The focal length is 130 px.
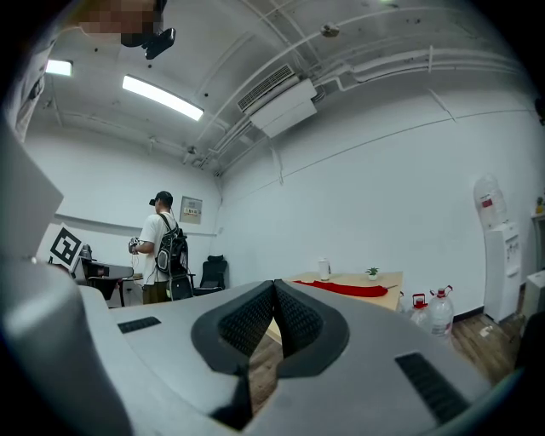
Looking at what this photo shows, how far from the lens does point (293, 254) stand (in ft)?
5.375

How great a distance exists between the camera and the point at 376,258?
3.435ft

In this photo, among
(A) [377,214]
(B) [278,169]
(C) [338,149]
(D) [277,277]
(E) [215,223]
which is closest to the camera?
(A) [377,214]

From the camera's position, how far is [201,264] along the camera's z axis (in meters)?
2.358

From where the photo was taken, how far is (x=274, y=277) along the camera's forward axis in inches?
69.36

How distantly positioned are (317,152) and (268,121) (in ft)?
2.800

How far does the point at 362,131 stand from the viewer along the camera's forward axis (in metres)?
1.251

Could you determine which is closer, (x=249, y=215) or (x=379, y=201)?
(x=379, y=201)

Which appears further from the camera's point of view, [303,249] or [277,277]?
[277,277]

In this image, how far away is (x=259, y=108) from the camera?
58.17 inches

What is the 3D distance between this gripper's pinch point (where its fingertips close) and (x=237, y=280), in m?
2.533

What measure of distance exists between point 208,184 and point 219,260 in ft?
5.731

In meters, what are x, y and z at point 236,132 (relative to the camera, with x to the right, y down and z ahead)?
(-0.662, -1.502, 1.986)

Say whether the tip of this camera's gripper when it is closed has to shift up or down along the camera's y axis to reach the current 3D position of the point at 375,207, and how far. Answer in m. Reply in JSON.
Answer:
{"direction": "up", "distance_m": 0.157}

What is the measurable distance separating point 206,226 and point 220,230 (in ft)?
1.014

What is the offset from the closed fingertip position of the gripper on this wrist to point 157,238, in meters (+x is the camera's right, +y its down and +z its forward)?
(-0.964, 0.119, 0.743)

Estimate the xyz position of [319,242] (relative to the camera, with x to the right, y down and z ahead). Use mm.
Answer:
(538, 292, 1448)

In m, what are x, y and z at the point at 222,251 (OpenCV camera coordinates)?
(-1.117, 0.748, 2.655)

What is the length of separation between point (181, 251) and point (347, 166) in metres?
2.001

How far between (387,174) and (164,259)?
2.231 m

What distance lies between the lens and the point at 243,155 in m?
2.569

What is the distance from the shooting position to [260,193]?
2183 mm

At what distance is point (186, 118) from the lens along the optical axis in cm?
164.1

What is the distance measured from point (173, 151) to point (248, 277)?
2.918 meters

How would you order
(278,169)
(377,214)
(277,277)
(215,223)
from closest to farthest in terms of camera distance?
(377,214) → (277,277) → (278,169) → (215,223)

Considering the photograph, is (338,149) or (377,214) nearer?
(377,214)

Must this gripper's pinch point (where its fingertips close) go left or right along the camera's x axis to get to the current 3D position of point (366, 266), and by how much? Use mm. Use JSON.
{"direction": "right", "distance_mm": 946}
